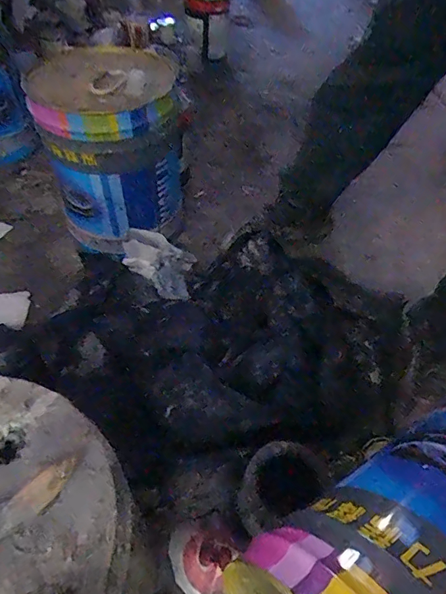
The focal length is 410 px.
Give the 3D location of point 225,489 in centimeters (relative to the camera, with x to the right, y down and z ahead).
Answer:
(0.4, 29.4, 63.2)

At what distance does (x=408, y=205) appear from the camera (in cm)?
92.4

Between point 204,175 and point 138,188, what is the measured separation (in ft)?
0.715

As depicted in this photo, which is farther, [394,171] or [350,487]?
[394,171]

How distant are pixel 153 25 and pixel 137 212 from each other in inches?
44.29

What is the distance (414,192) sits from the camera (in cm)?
91.9

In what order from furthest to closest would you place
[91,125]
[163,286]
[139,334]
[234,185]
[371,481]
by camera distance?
[234,185]
[163,286]
[139,334]
[91,125]
[371,481]

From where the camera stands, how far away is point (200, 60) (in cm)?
155.8

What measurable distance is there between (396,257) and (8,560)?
2.931 feet

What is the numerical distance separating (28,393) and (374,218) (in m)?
0.801

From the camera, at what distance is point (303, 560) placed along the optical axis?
0.300m

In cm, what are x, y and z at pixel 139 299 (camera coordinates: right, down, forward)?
(-16.2, 0.4, 79.8)

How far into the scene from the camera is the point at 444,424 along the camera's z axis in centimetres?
41.8

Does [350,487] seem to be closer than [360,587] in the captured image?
No

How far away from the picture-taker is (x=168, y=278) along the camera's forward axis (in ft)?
2.743

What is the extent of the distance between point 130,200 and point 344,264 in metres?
0.480

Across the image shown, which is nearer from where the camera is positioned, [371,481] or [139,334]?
[371,481]

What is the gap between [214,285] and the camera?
80.8 centimetres

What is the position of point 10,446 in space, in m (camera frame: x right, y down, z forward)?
(-0.172, 0.121, 0.334)

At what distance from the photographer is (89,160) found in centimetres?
71.2

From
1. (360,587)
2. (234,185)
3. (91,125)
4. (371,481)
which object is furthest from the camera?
(234,185)

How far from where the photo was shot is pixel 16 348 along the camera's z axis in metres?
0.689

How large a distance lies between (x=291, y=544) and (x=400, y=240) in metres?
0.778
